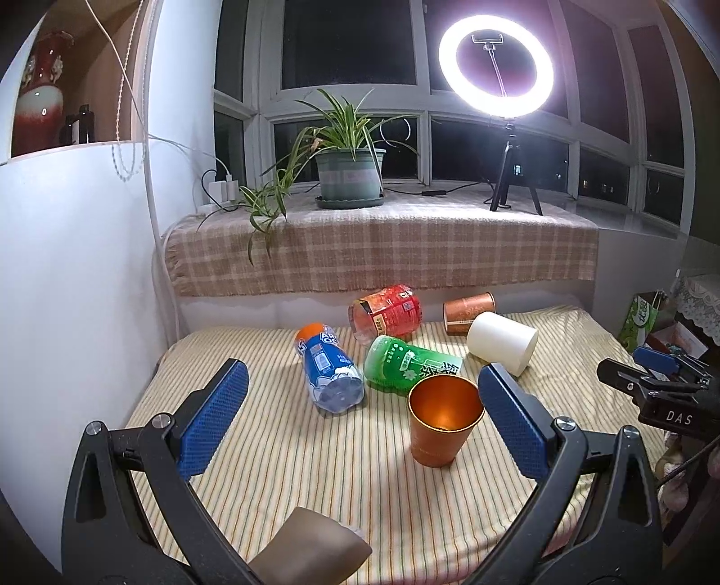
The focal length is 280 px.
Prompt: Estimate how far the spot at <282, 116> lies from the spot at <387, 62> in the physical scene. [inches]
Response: 19.8 inches

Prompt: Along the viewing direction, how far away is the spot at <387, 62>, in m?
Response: 0.895 meters

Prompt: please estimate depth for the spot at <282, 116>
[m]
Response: 0.966 meters

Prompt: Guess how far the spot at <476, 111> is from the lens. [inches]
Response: 38.3 inches

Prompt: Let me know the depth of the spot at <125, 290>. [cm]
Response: 34.6 centimeters

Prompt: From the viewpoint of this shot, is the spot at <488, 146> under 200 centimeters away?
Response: Yes

